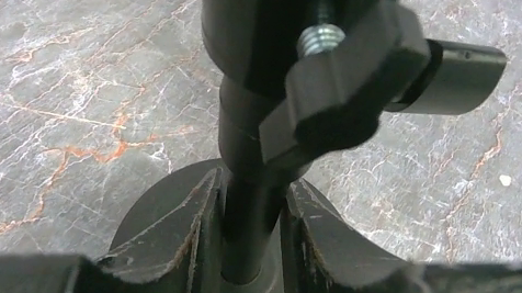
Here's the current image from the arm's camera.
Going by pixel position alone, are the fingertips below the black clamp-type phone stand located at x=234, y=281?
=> no
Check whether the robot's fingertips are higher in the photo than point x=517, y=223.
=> yes
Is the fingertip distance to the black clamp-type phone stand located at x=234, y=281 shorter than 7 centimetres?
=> yes
